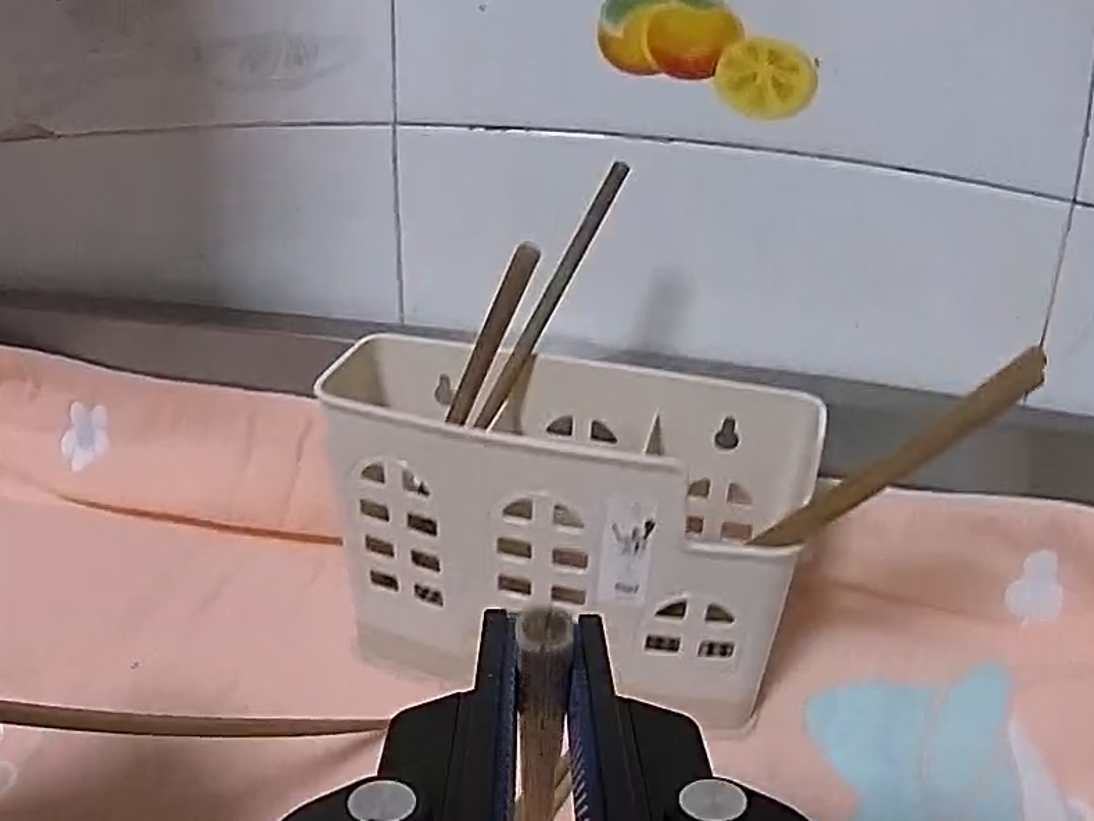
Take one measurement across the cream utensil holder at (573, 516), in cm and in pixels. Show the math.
Actual size: about 18.8 cm
Opposite edges: (331, 480), (796, 565)
Apparent size = sqrt((796 - 331)^2 + (565 - 480)^2) = 473 px
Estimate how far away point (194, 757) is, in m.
0.33
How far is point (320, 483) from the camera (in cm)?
44.9
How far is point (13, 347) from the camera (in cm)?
48.7
